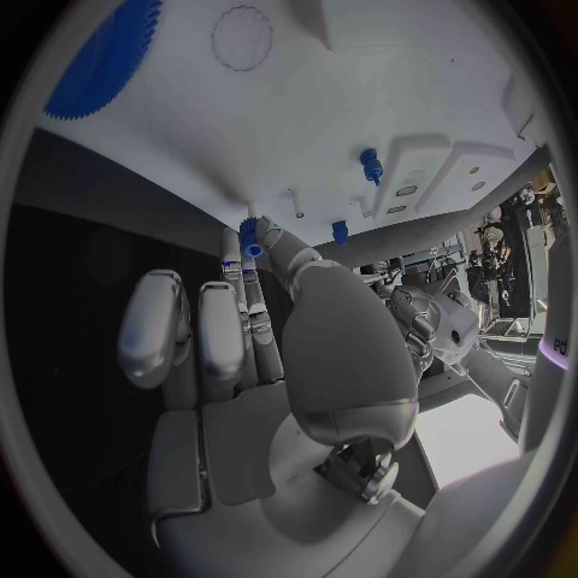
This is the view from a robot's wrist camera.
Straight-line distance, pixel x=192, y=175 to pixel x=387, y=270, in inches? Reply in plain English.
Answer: Pixel x=387, y=270 lies at a distance from pixel x=192, y=175 of about 66.7 inches.
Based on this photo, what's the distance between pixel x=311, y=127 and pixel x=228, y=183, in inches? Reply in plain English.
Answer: Measured in 3D, the distance from pixel x=311, y=127 to pixel x=228, y=183 is 2.7 inches.
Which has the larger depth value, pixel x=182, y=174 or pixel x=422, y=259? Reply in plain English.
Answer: Of pixel x=182, y=174 and pixel x=422, y=259, the camera is farther from pixel x=422, y=259.
